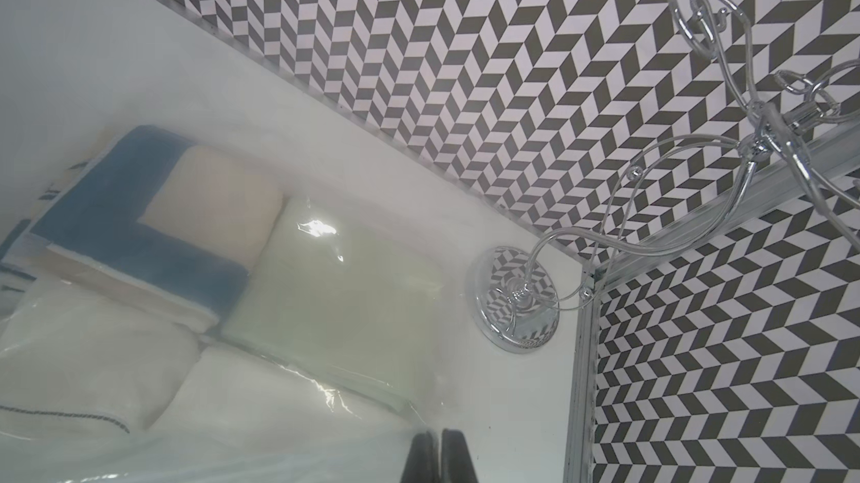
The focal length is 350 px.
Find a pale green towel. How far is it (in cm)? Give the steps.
Pixel: (336, 309)
Opposite edges: (256, 265), (433, 346)
Size in the image = sqrt((433 - 256)^2 + (346 - 265)^2) = 195 px
Physical size ≈ 22.7 cm
Depth = focal length * physical size / size in the image = 350 * 22.7 / 195 = 40.7 cm
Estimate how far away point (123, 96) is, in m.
0.40
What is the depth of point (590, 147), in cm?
46.2
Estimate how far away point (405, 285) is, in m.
0.45
